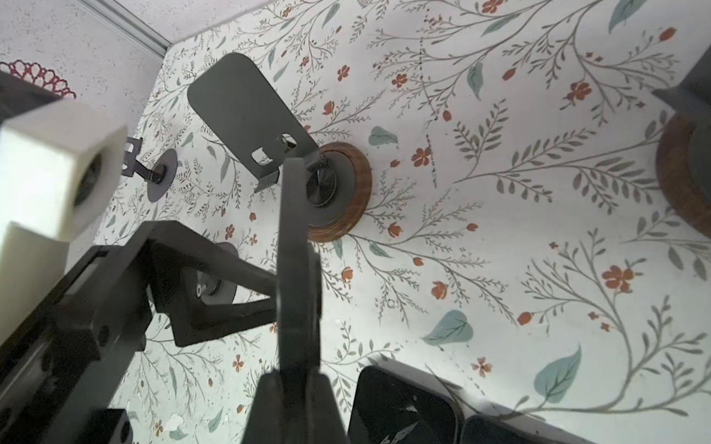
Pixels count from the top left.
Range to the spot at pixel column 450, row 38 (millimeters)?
327 millimeters.
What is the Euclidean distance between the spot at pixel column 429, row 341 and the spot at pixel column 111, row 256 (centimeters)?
20.6 centimeters.
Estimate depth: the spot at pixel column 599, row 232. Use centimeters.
23.9 centimeters.
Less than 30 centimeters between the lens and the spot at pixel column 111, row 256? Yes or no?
Yes.
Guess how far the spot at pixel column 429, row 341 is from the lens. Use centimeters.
27.1 centimeters.
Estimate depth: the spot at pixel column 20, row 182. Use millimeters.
81 millimeters.
